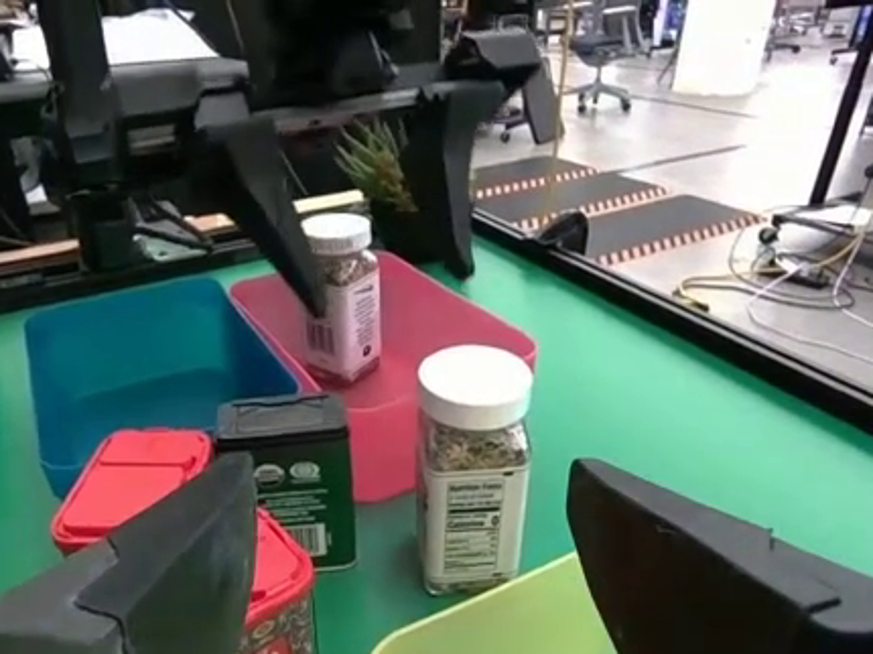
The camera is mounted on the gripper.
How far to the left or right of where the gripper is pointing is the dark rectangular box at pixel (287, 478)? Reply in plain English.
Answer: 4.1 centimetres to the left or so.
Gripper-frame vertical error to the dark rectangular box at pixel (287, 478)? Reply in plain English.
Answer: You'd move 8.9 centimetres down.
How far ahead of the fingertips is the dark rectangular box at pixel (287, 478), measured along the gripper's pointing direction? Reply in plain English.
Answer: That'd be 15.5 centimetres.
